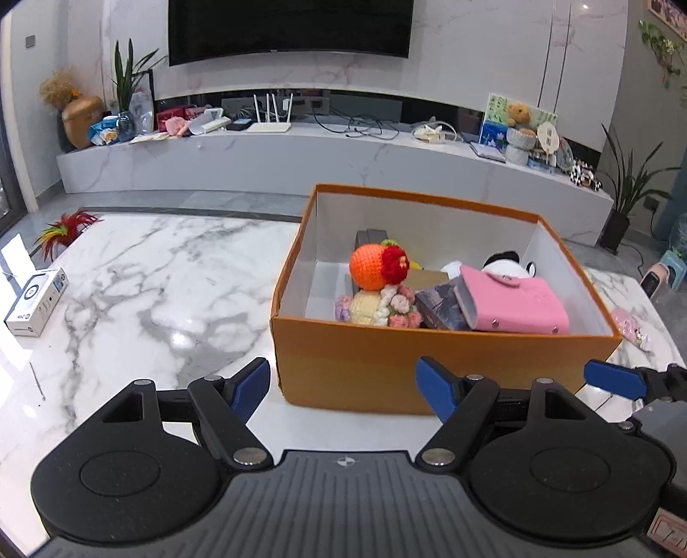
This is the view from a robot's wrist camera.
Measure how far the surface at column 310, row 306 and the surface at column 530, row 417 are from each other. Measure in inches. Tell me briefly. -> Estimated: 12.4 inches.
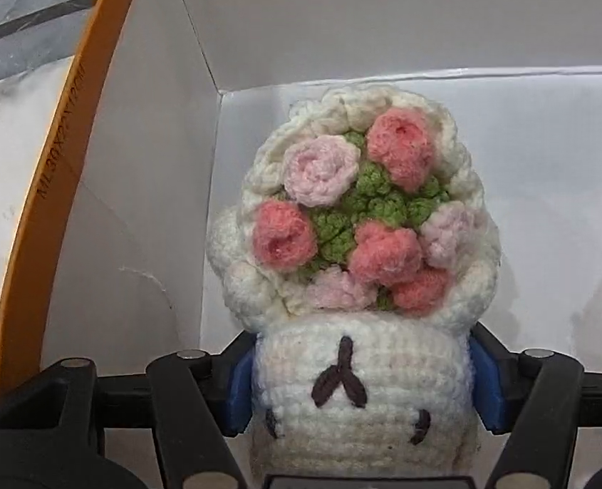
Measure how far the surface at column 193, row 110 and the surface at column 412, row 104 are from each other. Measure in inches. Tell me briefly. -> Estimated: 5.1 inches.
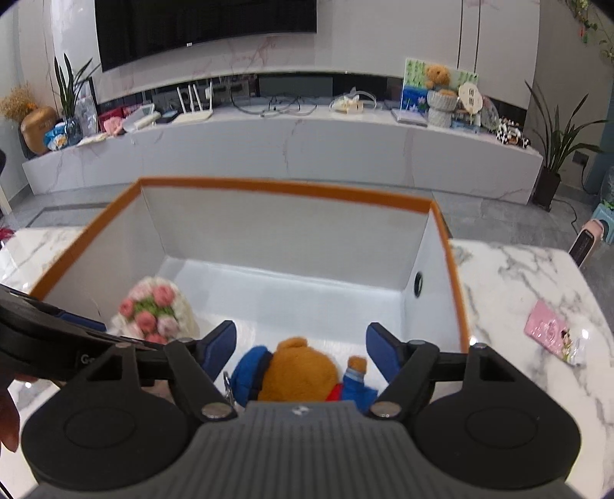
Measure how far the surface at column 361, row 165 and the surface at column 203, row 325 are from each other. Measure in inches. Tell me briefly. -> Estimated: 45.3 inches.
